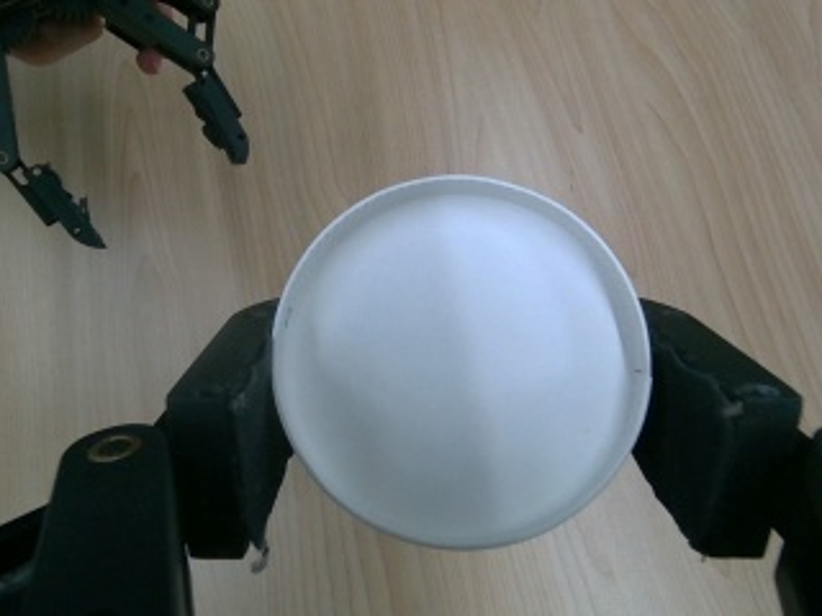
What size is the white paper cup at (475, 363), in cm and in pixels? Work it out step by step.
True size: about 5.4 cm
Edge pixels: (276, 363), (648, 363)
Size in the image = 648 - 276 = 372 px
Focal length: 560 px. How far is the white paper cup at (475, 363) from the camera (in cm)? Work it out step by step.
Distance = focal length * true size / size in the image = 560 * 5.4 / 372 = 8.1 cm
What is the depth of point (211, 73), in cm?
24.6
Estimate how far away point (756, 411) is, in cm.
6.6
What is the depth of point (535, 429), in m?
0.080
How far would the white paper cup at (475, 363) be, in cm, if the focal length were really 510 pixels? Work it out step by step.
Distance = focal length * true size / size in the image = 510 * 5.4 / 372 = 7.4 cm
